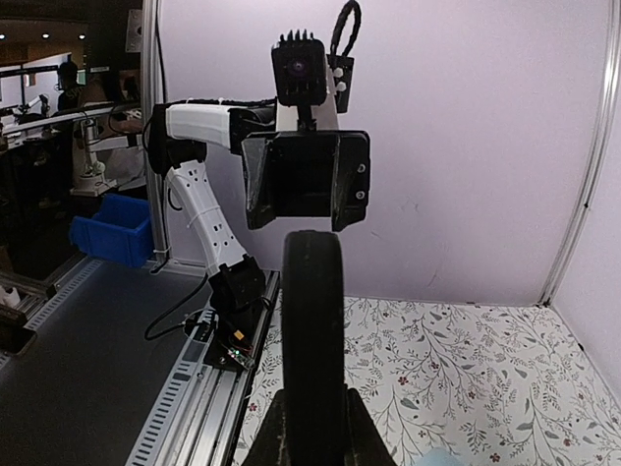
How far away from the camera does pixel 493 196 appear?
0.670 m

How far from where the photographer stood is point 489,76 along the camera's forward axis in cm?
56.1

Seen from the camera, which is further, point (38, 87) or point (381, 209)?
point (38, 87)

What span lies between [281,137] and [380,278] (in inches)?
23.65

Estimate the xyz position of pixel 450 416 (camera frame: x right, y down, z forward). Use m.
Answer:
(0.222, 0.291, 0.446)

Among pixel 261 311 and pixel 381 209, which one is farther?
pixel 381 209

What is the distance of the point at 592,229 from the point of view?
1.986ft

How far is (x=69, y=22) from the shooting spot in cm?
305.1

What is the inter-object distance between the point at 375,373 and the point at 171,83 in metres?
0.696

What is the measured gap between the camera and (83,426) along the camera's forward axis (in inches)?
14.26

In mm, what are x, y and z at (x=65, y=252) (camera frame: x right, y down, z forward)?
(-2007, 159, 2236)

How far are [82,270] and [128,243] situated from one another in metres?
0.167

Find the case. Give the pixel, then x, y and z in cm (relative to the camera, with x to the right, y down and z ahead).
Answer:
(313, 320), at (0.1, 1.7, 6.4)

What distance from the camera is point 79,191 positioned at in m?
1.108

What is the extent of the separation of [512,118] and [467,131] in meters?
0.112

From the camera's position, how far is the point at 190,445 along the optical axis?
14.82 inches

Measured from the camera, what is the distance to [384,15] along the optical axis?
535mm

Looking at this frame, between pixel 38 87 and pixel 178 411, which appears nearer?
pixel 178 411
